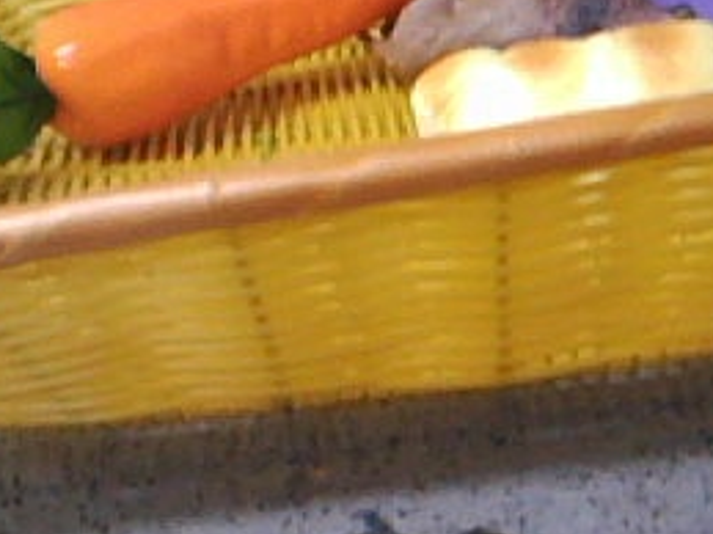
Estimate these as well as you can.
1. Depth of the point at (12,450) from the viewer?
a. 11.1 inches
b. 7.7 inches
a.
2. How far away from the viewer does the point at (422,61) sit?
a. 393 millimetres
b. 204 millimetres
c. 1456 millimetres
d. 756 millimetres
a.
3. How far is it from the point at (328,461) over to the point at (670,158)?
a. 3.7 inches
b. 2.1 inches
a.
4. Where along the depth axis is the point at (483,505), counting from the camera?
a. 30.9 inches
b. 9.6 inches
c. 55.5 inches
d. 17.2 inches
b.
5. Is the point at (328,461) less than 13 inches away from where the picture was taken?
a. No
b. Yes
b.
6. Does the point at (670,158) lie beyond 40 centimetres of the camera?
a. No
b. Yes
a.
